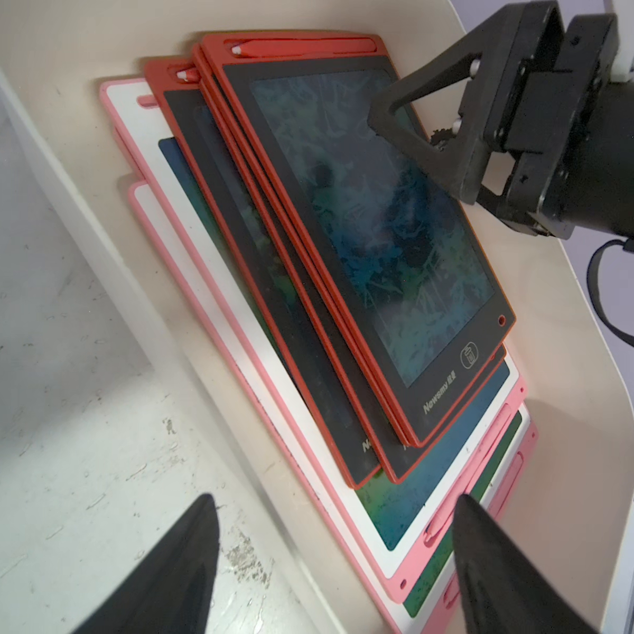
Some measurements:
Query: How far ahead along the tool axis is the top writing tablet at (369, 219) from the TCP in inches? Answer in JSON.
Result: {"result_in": 5.6}
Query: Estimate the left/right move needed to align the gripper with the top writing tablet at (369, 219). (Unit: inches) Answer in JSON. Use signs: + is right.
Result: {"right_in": 0.6}
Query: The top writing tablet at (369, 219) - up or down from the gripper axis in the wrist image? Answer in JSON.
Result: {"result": "up"}
